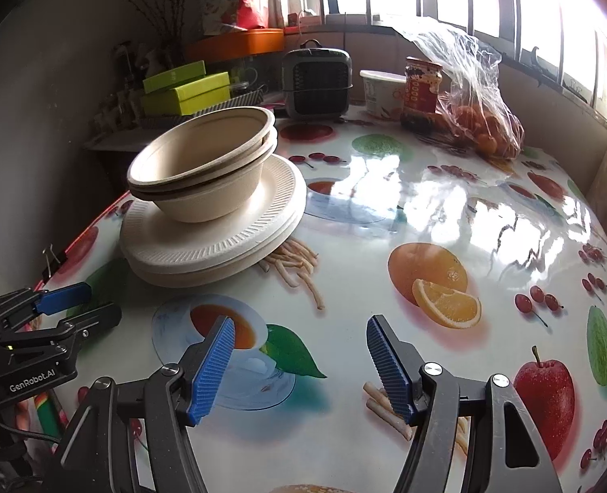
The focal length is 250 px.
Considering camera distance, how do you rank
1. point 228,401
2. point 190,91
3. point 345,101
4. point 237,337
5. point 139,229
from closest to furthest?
point 228,401 → point 237,337 → point 139,229 → point 345,101 → point 190,91

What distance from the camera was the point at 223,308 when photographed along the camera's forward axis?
0.16 metres

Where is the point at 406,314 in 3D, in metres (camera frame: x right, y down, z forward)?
(0.066, 0.043, 0.144)

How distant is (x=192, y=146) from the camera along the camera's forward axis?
222 mm

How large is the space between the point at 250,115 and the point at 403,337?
0.22 m

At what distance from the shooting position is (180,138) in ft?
0.70

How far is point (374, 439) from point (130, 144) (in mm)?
732

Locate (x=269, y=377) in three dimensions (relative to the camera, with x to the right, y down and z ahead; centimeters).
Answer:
(-1.8, 7.2, 12.3)

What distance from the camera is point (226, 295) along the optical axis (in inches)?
6.42

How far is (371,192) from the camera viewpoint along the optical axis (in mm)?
239

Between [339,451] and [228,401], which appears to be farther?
[228,401]

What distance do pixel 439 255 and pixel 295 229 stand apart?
0.12 metres

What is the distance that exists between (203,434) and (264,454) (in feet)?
0.12

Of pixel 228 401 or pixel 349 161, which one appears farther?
pixel 349 161

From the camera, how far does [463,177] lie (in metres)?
0.27

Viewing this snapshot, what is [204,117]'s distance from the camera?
0.22 m

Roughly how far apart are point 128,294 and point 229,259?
0.333 feet

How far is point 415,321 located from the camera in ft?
0.46

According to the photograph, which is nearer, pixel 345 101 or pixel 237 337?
pixel 237 337

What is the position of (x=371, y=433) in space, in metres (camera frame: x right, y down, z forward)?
(0.035, 0.095, 0.097)

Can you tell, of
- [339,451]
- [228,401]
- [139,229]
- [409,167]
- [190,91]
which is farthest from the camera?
[190,91]

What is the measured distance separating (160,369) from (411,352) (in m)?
0.09

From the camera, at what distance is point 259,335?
0.466ft
